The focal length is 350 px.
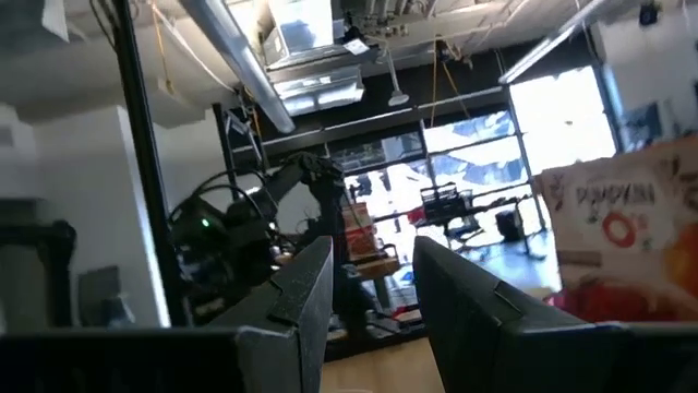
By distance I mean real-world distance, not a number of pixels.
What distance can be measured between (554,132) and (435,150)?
1.463 m

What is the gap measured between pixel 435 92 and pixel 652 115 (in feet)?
7.673

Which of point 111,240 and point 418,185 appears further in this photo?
point 418,185

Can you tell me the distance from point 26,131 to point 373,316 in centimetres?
382.5

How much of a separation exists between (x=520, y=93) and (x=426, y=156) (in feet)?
4.638

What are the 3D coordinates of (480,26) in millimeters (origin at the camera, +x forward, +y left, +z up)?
(3837, -1472, 1839)

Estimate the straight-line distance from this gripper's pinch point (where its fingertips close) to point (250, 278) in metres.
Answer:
0.409

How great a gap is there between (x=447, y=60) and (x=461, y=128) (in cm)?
88.2

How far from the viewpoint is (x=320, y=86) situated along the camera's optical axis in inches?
157.92

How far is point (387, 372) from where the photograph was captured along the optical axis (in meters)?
0.624

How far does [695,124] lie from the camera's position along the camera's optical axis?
142.23 inches

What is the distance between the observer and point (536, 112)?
14.312 feet

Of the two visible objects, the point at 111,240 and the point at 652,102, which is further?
the point at 652,102

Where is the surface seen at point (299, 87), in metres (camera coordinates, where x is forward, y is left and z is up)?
(3.913, 0.498, 1.191)

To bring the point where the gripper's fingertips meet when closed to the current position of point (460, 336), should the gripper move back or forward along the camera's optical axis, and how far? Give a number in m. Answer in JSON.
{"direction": "back", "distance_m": 0.033}

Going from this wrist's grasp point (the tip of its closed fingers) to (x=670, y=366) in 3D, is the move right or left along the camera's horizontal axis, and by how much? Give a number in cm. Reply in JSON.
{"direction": "right", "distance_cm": 2.2}

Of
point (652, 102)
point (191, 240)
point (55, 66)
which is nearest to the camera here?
point (191, 240)

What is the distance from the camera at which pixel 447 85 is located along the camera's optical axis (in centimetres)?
446.6

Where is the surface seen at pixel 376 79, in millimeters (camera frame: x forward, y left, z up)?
(4515, -407, 1485)

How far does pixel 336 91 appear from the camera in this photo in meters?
4.178

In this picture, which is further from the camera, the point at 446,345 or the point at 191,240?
the point at 191,240

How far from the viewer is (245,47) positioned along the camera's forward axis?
2.765 metres

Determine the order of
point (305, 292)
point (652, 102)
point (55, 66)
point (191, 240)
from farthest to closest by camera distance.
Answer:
point (652, 102) → point (55, 66) → point (191, 240) → point (305, 292)

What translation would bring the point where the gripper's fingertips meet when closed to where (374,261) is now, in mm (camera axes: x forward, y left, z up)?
(1851, -154, -338)

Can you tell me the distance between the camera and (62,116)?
3288mm

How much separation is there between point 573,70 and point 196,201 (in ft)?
16.924

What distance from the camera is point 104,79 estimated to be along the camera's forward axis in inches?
122.38
